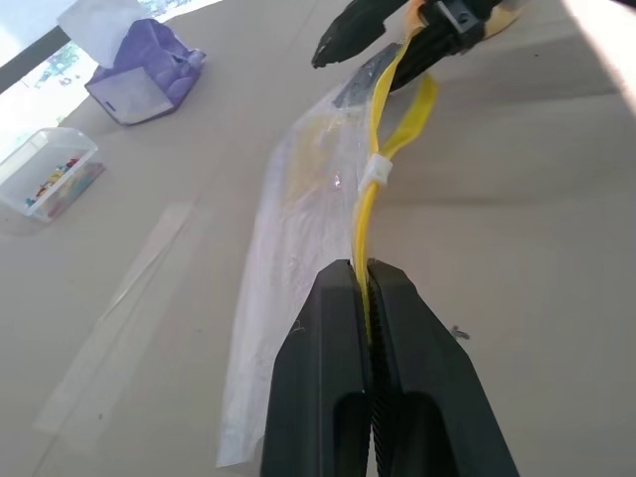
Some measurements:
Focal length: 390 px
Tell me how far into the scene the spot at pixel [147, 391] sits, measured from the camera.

approximately 0.212 m

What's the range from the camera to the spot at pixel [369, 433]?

approximately 0.063 m

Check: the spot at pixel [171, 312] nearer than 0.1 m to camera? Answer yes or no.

no

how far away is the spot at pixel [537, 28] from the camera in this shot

approximately 0.264 m

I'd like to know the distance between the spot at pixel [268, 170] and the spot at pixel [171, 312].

approximately 0.121 m

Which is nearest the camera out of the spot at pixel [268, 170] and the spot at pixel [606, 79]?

the spot at pixel [606, 79]

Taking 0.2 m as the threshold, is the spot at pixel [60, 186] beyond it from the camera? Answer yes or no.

yes

